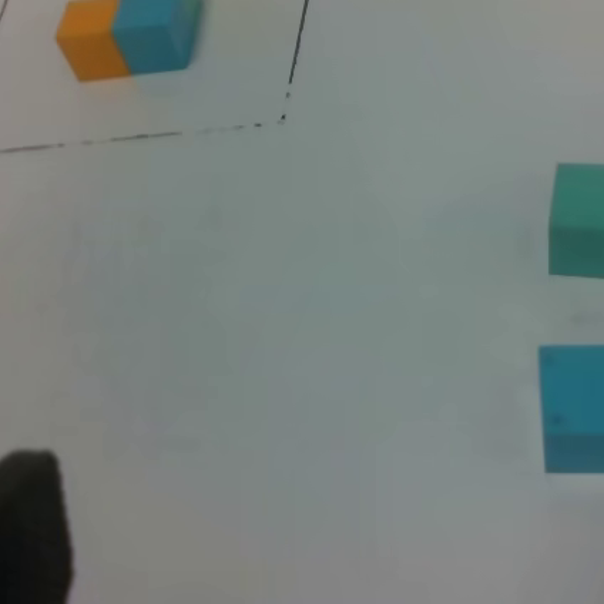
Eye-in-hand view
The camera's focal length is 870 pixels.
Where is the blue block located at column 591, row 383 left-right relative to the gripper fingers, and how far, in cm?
Should be 10.4 centimeters right.
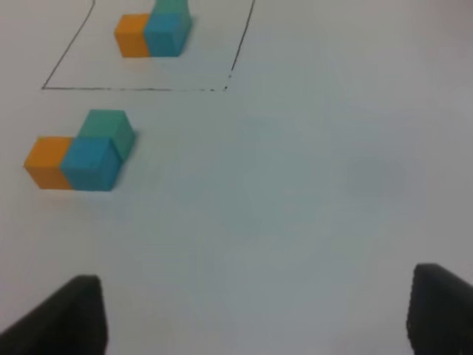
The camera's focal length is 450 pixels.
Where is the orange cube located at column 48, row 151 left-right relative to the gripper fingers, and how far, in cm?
Should be 17.7 centimeters left.
